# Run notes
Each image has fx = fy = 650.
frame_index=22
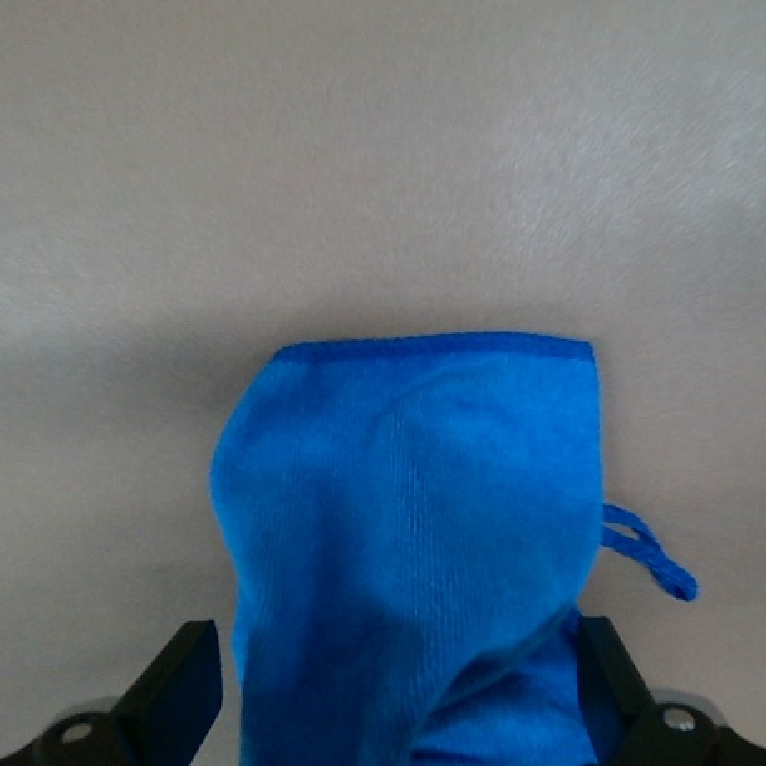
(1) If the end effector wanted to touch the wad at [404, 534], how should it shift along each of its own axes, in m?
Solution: right by 0.002 metres, up by 0.029 metres, back by 0.008 metres
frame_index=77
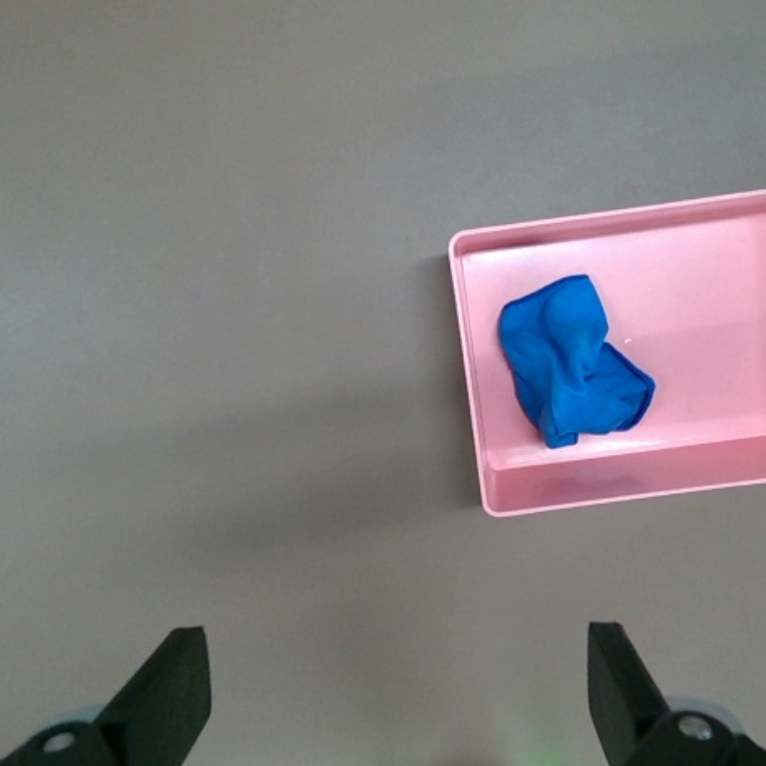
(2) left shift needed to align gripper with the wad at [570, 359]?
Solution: nope
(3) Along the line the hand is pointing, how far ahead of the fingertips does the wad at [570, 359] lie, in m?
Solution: 0.399 metres
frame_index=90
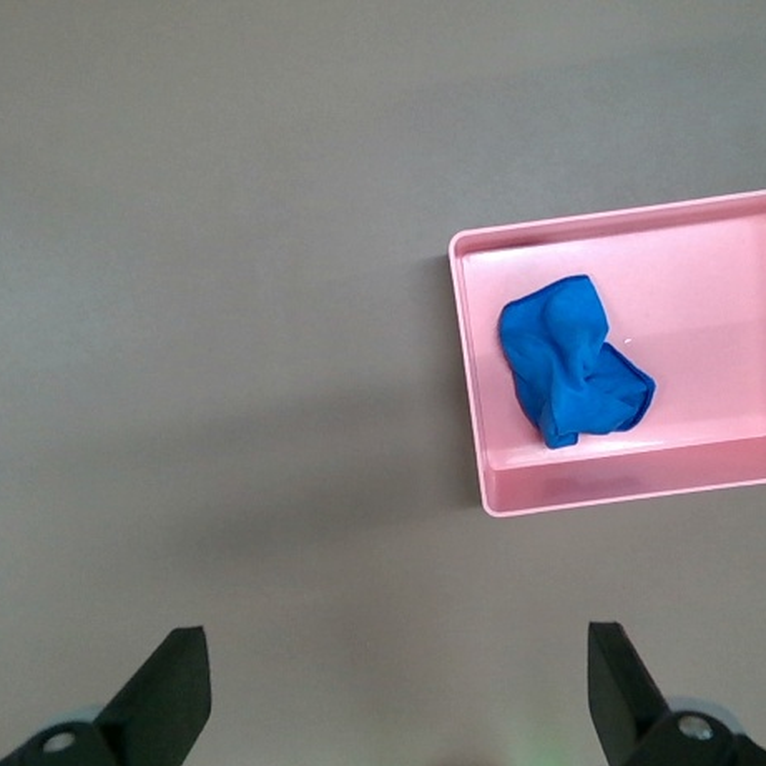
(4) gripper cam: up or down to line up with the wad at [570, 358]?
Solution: up
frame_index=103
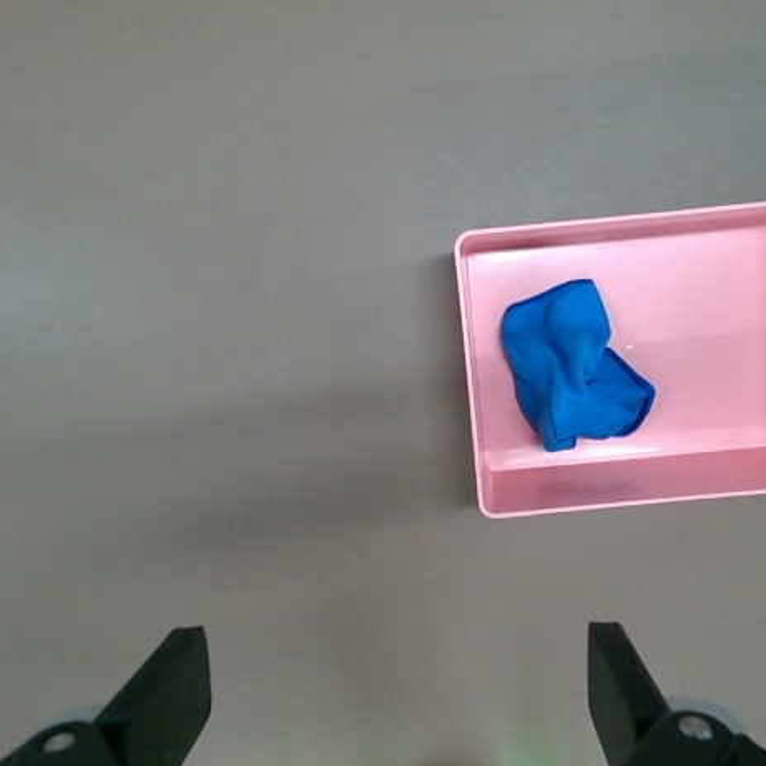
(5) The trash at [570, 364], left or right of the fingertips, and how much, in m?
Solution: right by 0.126 metres
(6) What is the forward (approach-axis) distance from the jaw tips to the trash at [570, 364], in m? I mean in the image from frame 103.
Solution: 0.398 metres
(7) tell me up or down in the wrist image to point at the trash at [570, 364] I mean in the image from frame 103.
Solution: up
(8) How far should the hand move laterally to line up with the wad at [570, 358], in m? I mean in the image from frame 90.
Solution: right by 0.127 metres
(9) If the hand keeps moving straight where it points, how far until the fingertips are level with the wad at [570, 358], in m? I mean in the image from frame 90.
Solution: 0.401 metres
